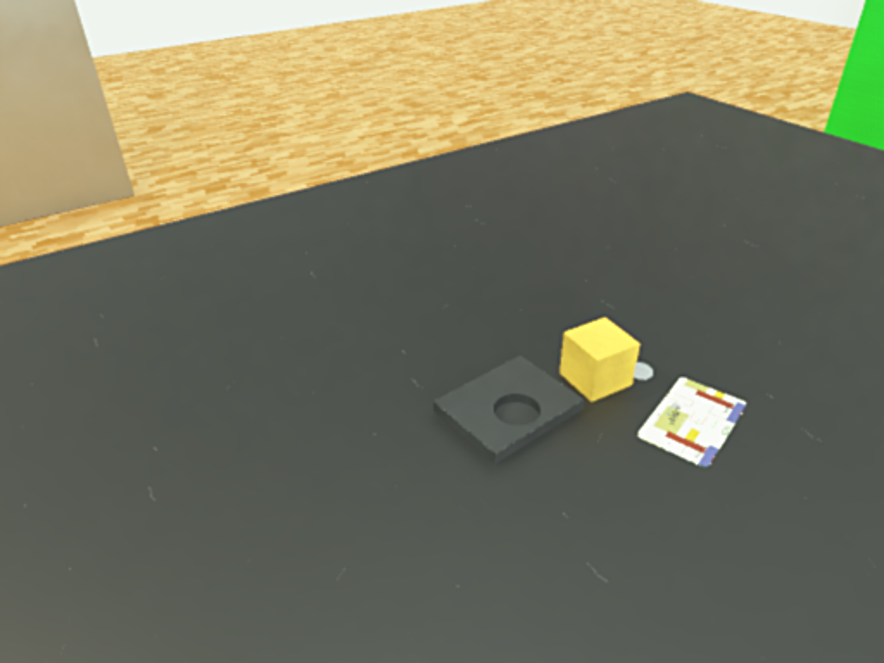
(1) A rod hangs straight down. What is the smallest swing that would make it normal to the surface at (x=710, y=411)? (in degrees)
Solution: 0 deg
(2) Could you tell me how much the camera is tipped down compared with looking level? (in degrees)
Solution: 36 deg
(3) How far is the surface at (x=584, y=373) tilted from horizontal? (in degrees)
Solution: 90 deg
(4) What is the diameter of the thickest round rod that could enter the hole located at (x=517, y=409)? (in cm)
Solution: 3.7 centimetres
